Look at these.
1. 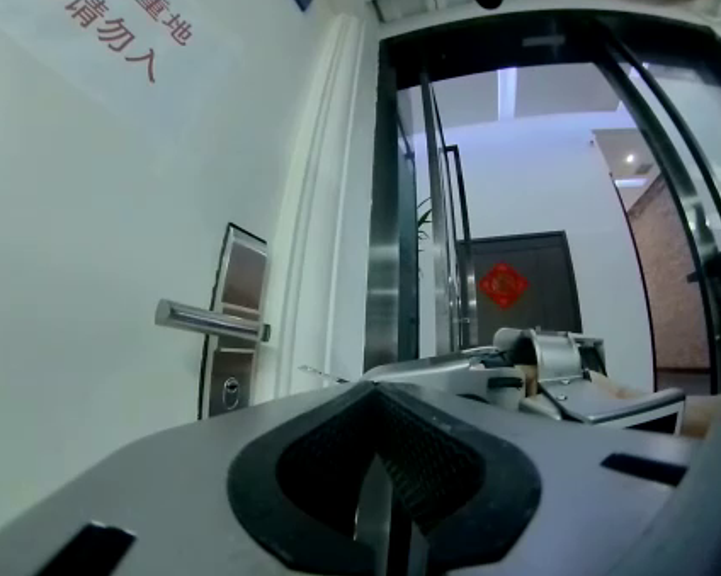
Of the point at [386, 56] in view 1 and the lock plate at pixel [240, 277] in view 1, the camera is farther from the point at [386, 56] in view 1.
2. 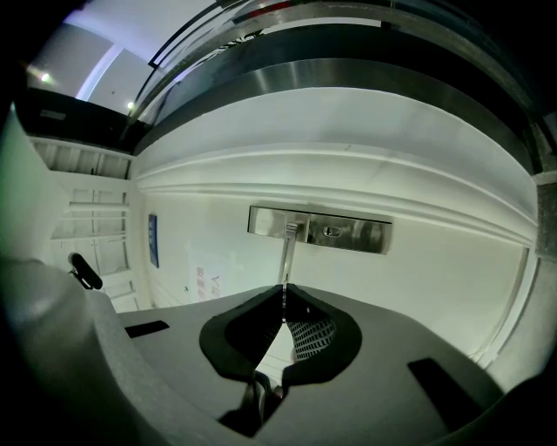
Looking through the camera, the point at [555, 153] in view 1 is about 3.36 m away.
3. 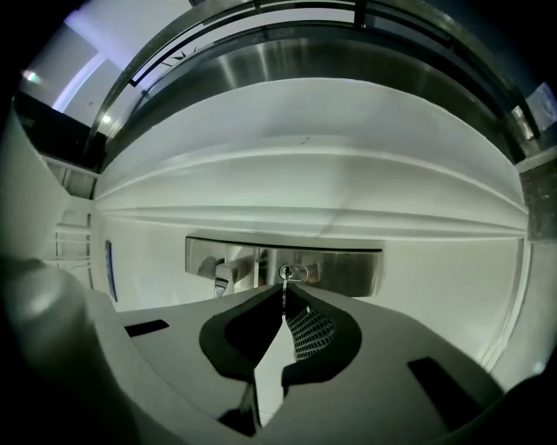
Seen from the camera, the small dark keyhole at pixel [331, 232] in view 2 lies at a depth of 0.26 m.
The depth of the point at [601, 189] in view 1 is 3.02 m.
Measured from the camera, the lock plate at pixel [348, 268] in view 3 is 0.16 m away.
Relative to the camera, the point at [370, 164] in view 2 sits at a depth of 0.19 m.
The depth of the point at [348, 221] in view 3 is 0.14 m.
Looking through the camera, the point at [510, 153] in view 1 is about 3.59 m away.
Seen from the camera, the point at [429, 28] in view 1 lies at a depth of 0.87 m.
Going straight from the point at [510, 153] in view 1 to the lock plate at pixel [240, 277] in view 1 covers 4.80 m.
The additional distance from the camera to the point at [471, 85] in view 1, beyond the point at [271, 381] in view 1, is 2.99 m.
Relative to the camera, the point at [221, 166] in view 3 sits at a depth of 0.16 m.
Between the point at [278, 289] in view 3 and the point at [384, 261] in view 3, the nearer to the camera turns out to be the point at [278, 289] in view 3.
